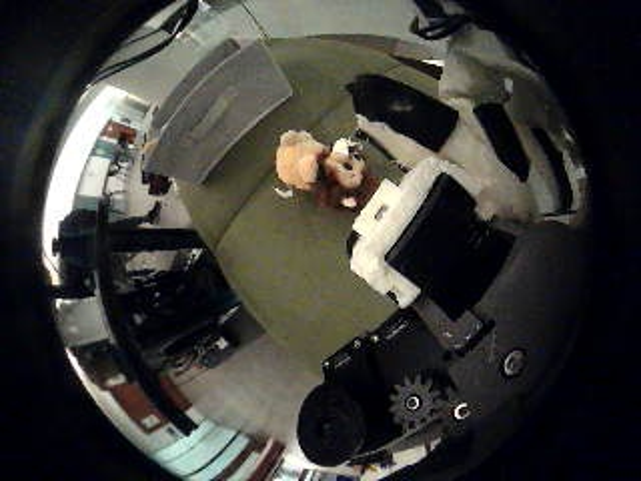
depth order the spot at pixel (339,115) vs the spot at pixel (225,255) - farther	the spot at pixel (225,255)
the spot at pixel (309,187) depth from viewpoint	20.4 centimeters
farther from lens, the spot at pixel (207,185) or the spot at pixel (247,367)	the spot at pixel (247,367)
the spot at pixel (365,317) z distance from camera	23.5 centimeters
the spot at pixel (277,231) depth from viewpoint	27.5 centimeters
